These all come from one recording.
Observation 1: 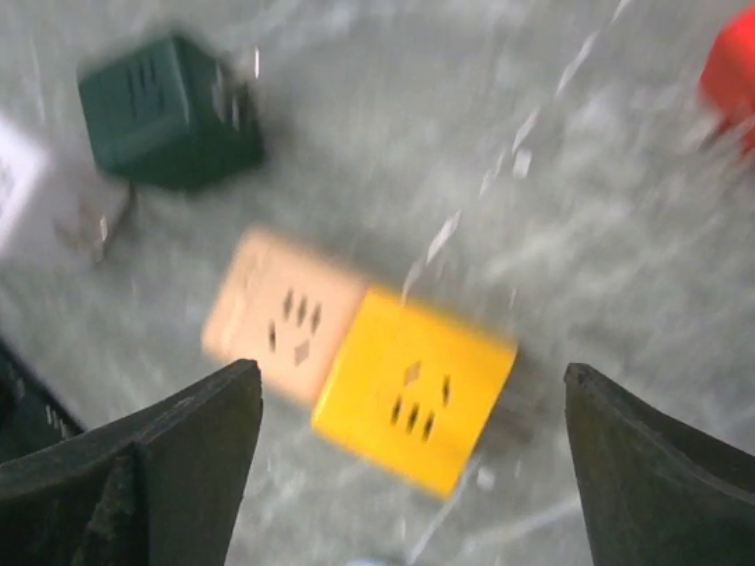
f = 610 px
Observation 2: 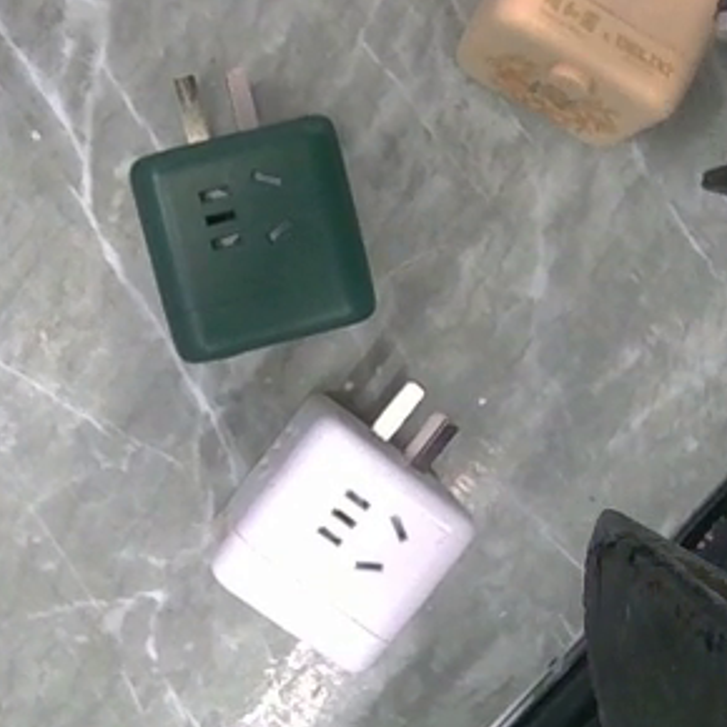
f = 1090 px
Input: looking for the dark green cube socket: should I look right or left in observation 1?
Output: left
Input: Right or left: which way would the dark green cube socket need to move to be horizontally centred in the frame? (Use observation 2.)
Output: right
